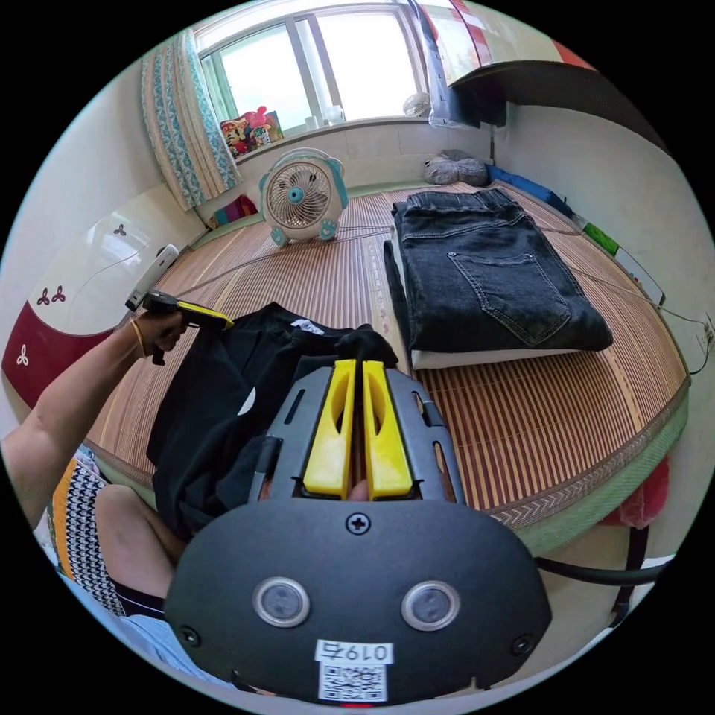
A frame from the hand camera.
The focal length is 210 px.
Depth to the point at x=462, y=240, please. 28.7cm.
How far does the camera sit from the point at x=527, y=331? 18.3cm.
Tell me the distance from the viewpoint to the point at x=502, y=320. 18.6cm.
